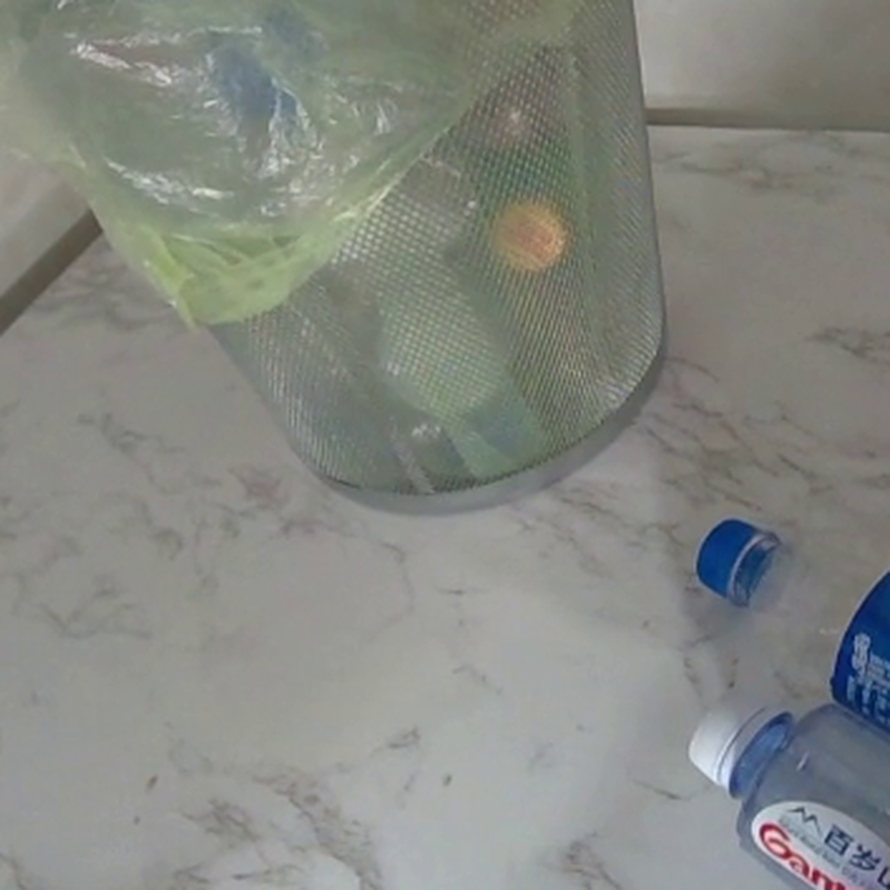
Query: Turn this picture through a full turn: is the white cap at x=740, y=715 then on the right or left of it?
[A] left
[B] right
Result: [B] right
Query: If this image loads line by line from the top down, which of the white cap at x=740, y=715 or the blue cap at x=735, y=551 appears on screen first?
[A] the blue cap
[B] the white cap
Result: [A] the blue cap
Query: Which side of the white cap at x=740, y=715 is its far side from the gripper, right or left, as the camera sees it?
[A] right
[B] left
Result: [A] right
